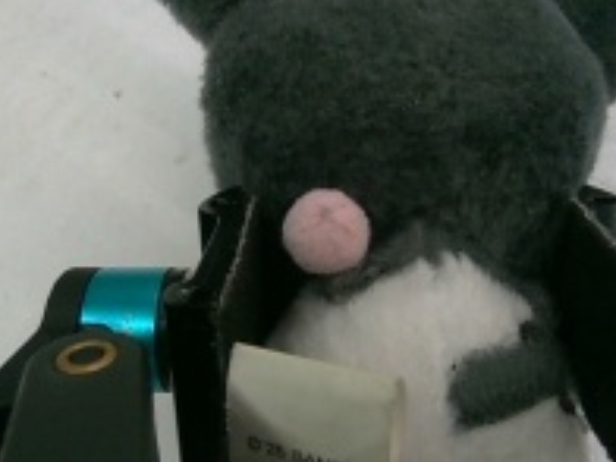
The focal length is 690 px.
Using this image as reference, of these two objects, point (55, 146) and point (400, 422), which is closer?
point (400, 422)

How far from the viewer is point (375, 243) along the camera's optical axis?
7.3cm

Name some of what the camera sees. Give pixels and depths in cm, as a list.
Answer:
- dark grey plush toy [410,102]: 7.0 cm
- small cream fabric tag [319,435]: 6.9 cm
- grey-and-white plush toy [410,149]: 7.1 cm

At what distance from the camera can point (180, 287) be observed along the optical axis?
0.076 m

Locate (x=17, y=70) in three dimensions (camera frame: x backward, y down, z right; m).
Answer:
(-0.203, -0.047, -0.085)

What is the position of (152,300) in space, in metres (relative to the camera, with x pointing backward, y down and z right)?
(-0.080, 0.008, -0.018)

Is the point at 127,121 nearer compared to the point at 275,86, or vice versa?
the point at 275,86

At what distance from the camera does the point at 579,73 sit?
79 millimetres

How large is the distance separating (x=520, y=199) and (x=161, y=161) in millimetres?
118

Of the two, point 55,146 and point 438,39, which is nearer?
point 438,39

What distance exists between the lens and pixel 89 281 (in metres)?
0.084

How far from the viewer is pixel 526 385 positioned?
0.074 meters

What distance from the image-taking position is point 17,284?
0.555ft

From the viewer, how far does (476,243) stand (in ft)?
0.246

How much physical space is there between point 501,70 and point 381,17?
14 mm

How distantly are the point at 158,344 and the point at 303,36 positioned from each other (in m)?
0.038

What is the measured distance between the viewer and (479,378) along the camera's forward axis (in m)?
0.072
